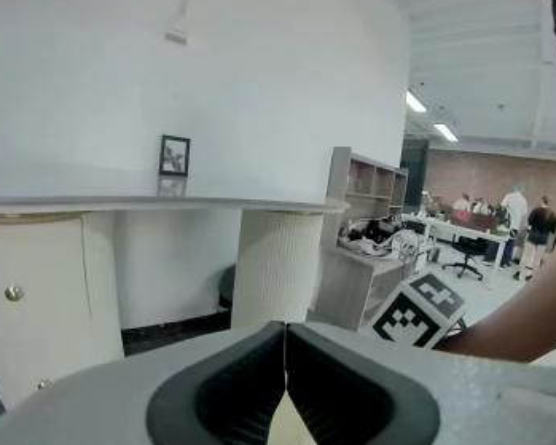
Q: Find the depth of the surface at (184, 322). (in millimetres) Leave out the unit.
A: 1093
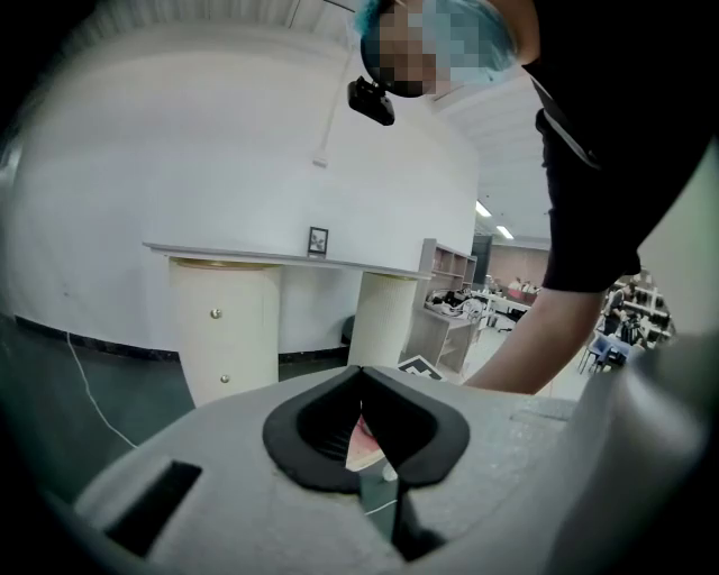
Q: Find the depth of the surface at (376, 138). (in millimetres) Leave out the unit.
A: 1028
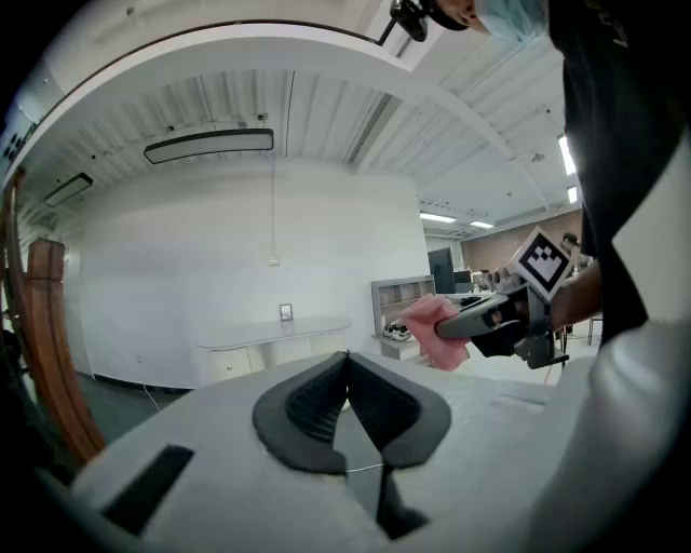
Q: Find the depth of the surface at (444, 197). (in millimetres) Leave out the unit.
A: 3064
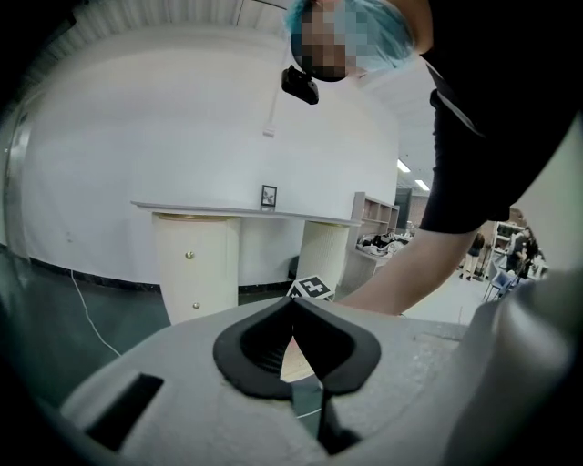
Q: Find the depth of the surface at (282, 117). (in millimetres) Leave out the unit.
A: 925
